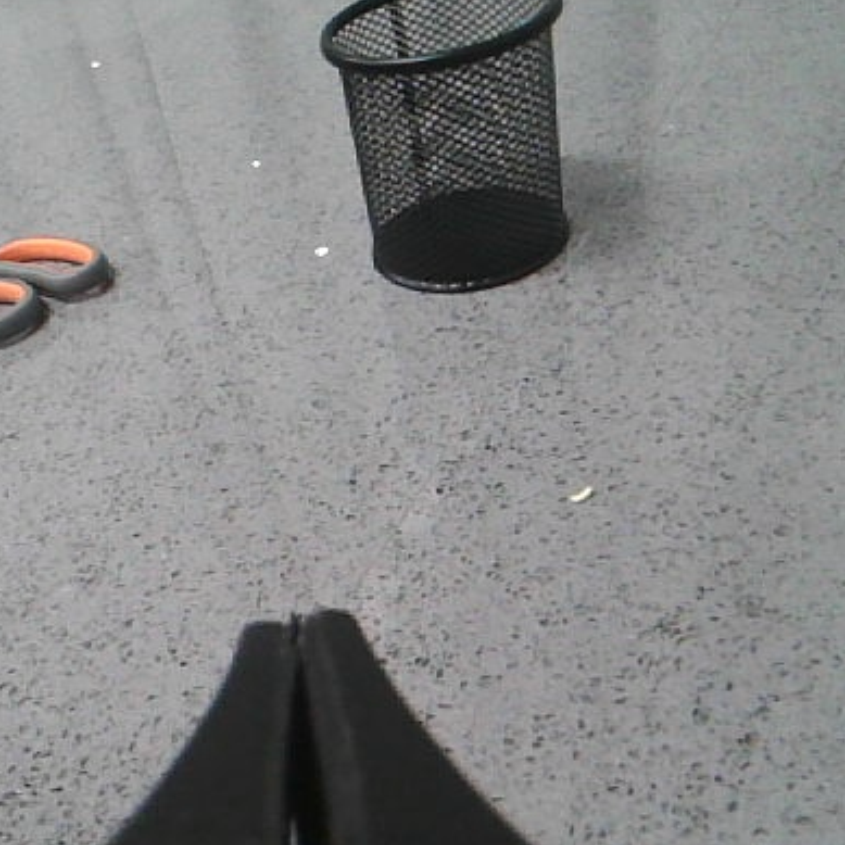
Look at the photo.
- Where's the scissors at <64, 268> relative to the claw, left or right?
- The lateral correction needed for the scissors at <64, 268> is to the left.
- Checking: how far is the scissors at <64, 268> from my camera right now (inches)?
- The camera's distance to the scissors at <64, 268> comes out to 20.0 in.
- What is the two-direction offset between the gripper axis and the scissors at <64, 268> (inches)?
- The in-plane displacement from the gripper axis to the scissors at <64, 268> amounts to 4.3 in to the left and 1.8 in down.
